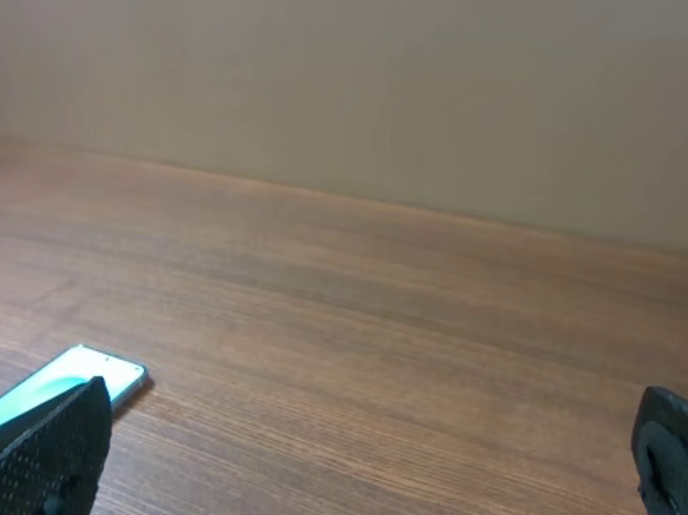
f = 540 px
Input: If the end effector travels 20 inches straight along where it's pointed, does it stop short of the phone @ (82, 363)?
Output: no
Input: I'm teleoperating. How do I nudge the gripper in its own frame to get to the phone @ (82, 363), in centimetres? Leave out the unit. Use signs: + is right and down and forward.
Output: -20.0, 17.6, 21.9
